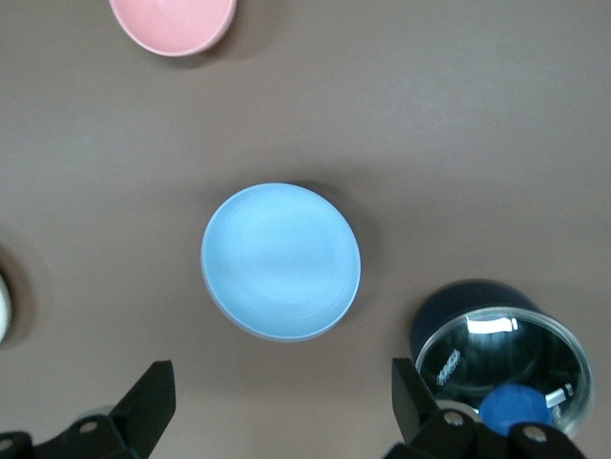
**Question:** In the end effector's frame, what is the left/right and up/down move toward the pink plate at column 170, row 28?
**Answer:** 146 mm left and 263 mm up

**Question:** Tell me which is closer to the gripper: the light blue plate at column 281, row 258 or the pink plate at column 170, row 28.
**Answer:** The light blue plate

